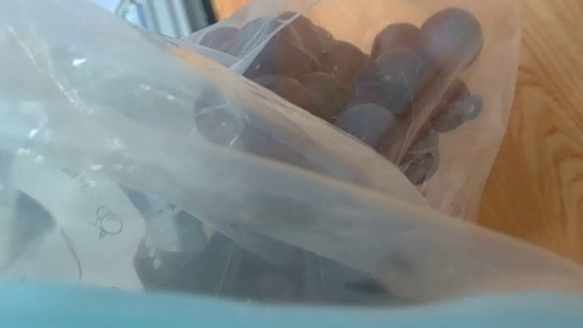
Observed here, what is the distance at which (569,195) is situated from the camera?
0.654 ft

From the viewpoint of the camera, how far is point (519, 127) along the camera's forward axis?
21.3 cm

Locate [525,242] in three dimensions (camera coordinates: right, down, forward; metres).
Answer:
(0.097, 0.033, 0.212)

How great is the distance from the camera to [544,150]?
0.21 m

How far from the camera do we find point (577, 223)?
0.647 feet

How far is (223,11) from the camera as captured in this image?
1.234 feet

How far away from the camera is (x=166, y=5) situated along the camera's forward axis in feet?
1.44

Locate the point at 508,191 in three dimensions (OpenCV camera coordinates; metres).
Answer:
(0.092, 0.012, 0.217)

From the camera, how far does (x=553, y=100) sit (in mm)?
203

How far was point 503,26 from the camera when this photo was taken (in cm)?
21.7
